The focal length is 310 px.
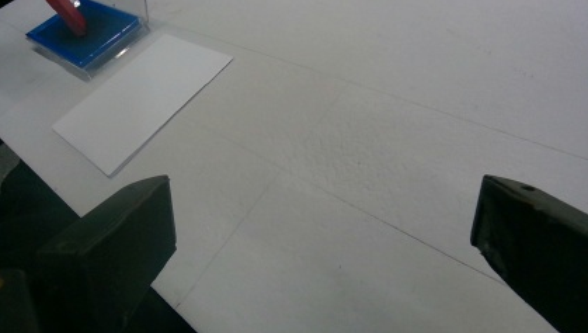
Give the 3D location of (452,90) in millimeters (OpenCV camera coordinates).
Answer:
(116, -55, 222)

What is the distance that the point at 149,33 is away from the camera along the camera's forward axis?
34.3 cm

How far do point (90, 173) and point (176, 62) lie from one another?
0.132 meters

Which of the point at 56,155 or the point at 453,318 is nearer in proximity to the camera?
the point at 453,318

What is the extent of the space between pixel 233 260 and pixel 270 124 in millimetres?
105

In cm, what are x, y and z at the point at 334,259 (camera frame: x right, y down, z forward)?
(2.3, 5.3, 17.4)

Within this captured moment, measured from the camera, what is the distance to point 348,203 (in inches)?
7.49

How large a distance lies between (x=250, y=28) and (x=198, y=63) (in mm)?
65

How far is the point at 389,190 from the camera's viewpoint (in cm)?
18.9

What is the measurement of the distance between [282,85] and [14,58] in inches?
13.92

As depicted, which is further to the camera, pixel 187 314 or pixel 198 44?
pixel 198 44

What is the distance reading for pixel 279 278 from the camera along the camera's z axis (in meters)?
0.174

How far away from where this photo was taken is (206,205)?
0.684ft

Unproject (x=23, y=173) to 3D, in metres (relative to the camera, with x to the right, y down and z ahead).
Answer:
(-0.240, 0.006, 0.269)

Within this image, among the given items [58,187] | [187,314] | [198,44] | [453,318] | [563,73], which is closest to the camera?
[453,318]

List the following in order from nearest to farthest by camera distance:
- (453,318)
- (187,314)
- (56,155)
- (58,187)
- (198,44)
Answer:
(453,318) → (187,314) → (58,187) → (56,155) → (198,44)

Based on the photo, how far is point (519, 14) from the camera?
251mm

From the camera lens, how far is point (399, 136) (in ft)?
0.685

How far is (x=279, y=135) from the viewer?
9.02 inches

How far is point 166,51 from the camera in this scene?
31.6 cm

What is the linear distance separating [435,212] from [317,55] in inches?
6.57

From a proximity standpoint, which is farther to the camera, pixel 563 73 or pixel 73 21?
pixel 73 21

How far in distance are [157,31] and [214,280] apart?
11.47 inches
